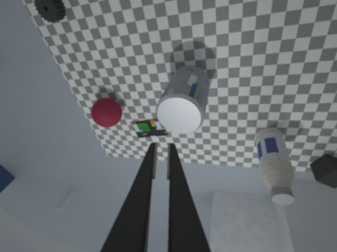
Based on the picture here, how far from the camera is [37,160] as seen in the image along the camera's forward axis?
83.67 inches

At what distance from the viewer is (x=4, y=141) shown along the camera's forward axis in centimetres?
205.0

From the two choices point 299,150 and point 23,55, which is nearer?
point 299,150

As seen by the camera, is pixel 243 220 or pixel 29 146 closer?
pixel 243 220

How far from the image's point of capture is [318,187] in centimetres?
125.5

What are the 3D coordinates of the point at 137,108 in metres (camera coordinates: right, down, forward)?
(-0.071, -0.040, 0.431)

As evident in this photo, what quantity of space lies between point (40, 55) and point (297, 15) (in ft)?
4.588

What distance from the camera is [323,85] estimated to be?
29.9 centimetres

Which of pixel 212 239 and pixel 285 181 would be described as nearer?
pixel 285 181

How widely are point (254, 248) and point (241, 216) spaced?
21.6cm

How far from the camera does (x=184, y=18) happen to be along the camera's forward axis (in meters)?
0.289

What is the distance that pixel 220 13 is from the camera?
0.895 ft

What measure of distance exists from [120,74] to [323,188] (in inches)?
59.70

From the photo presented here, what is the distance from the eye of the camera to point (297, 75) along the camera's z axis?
30.0cm

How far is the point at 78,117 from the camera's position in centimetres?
147.9

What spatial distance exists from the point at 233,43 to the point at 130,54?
0.603 ft

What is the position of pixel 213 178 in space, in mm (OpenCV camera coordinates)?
(367, 433, 1537)
